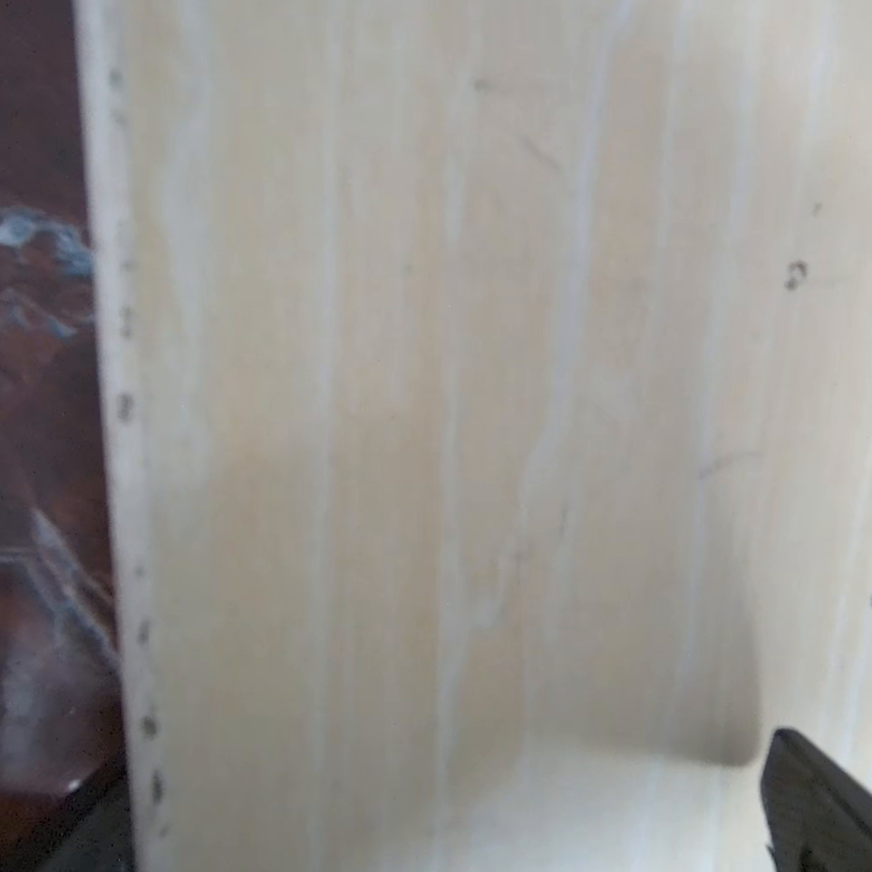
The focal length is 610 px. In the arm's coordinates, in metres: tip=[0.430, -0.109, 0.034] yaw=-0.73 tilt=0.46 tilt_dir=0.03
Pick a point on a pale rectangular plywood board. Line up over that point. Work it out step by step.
Pale rectangular plywood board: pixel (721, 262)
Spot straight below the gripper: (468, 761)
Gap right in the image ~ 0.036 m
Gap up in the image ~ 0.071 m
Image right, in the arm's axes = (cos(yaw), sin(yaw)) = (cos(-0.73), sin(-0.73)) = (0.745, -0.667)
Image up, in the arm's axes = (-sin(yaw), cos(yaw)) = (0.667, 0.745)
Move = gap right * image right + gap up * image up = 0.036 * (0.745, -0.667) + 0.071 * (0.667, 0.745) = (0.074, 0.029) m
Target = tip + move = (0.430, -0.109) + (0.074, 0.029) = (0.504, -0.080) m
Length of the move = sqrt(0.074**2 + 0.029**2) = 0.079 m
Lined up to begin with (within 0.02 m)? 0.079 >= 0.02, so no
